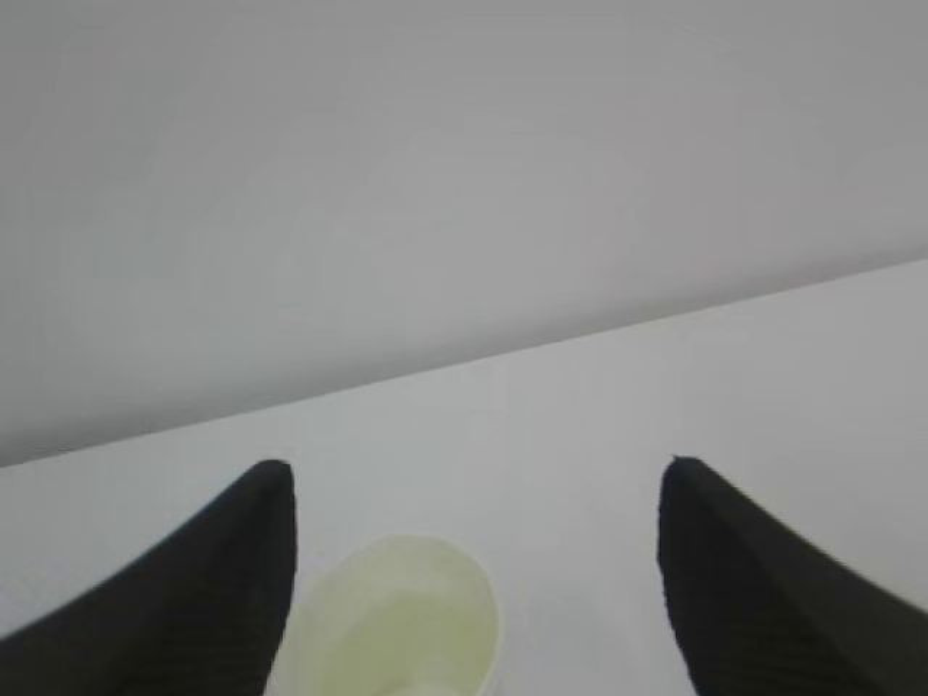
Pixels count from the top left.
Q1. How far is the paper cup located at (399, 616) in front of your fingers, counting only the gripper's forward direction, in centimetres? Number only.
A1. 9.5

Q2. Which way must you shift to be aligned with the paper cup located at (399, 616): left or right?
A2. left

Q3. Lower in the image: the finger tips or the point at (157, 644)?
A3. the point at (157, 644)

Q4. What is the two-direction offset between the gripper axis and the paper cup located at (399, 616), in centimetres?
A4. 2.6 left, 10.7 down

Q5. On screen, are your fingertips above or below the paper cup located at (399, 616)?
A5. above

